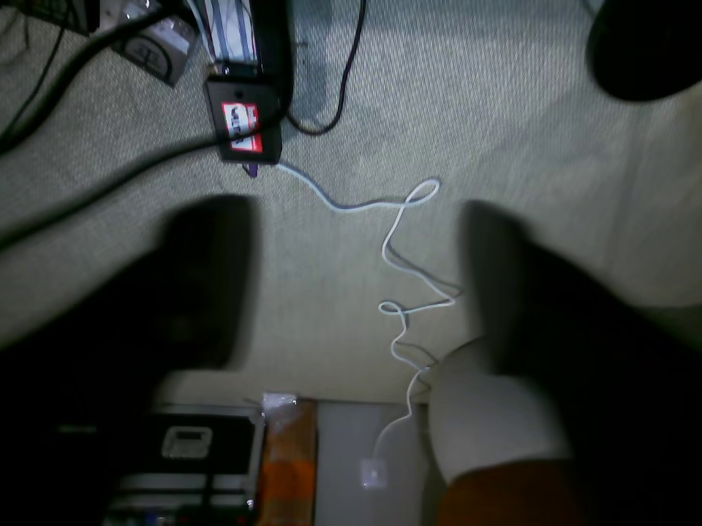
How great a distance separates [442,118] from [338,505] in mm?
1194

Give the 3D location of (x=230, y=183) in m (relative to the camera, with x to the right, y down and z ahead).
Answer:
(-0.224, -0.148, 0.749)

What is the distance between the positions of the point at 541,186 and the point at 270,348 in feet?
2.624

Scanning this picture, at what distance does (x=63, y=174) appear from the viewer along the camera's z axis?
2.410 feet

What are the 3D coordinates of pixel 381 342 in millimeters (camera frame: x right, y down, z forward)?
(85, 224, 1121)

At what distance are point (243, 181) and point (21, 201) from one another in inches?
17.42

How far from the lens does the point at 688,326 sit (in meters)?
1.060

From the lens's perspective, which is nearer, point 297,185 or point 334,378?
point 297,185

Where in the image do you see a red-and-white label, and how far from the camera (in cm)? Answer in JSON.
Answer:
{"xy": [242, 128], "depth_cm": 56.3}

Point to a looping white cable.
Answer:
(401, 312)

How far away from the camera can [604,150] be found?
67.9cm

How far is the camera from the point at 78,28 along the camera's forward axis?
508 mm

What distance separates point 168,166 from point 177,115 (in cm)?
10.4

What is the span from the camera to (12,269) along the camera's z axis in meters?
0.910

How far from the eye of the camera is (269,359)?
3.871 feet

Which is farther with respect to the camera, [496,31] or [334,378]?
[334,378]

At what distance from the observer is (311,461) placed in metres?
1.317

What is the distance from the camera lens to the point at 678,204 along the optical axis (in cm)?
76.4

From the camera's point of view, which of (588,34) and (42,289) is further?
(42,289)
